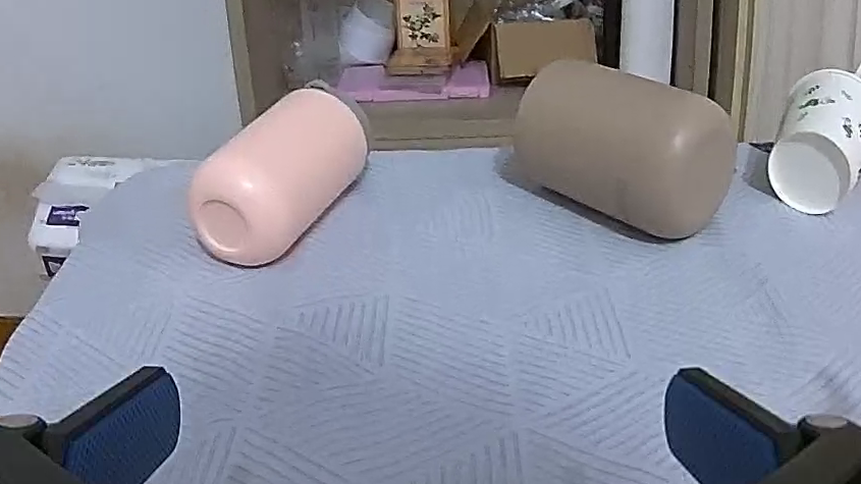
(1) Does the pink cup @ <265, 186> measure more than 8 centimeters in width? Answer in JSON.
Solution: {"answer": false}
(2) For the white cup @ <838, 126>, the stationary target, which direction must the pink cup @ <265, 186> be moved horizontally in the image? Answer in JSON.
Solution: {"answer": "right"}
